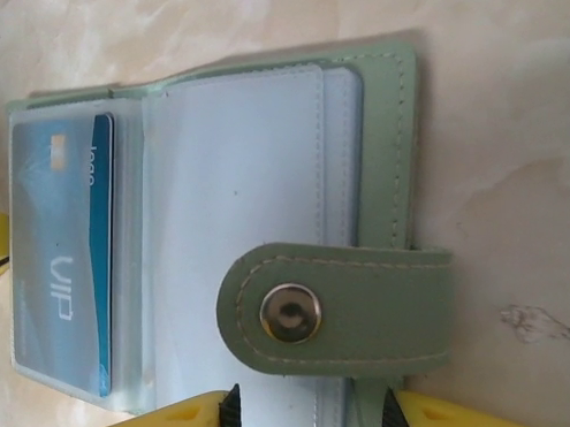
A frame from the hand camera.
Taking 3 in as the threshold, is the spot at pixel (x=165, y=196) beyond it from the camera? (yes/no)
Yes
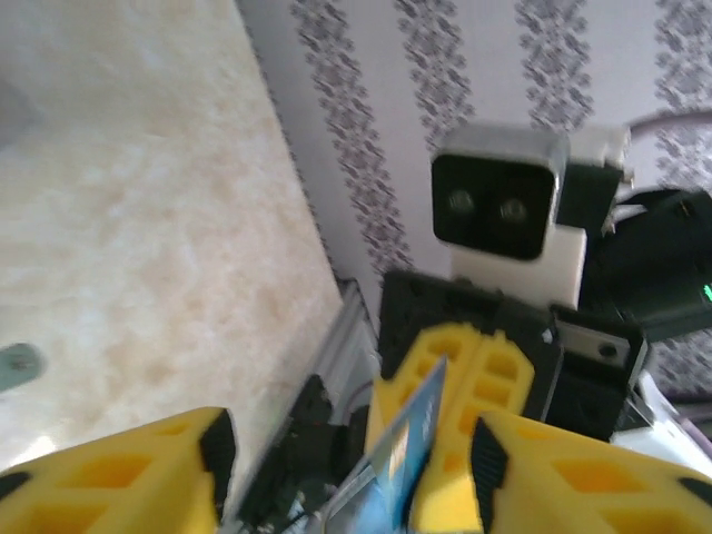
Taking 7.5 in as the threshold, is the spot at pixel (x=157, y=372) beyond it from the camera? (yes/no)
Yes
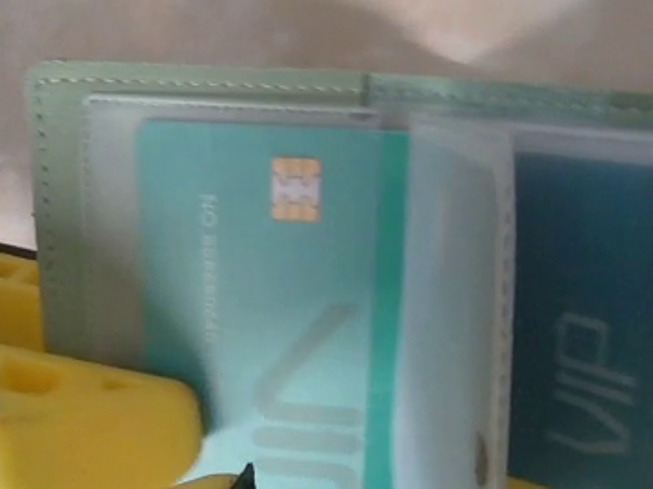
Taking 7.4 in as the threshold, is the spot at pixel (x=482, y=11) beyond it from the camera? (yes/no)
No
